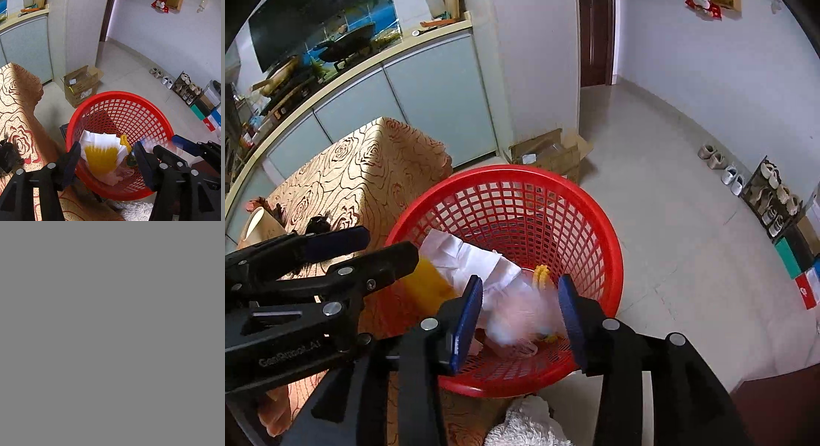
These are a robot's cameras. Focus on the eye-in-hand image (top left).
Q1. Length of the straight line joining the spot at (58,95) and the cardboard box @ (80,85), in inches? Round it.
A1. 13 in.

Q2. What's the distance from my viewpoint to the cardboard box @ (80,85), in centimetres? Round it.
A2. 82 cm.

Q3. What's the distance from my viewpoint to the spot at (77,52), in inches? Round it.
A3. 29 in.

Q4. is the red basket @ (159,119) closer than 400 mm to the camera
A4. Yes.

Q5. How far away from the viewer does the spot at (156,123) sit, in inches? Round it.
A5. 9 in.

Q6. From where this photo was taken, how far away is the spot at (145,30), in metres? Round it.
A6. 1.38 m.

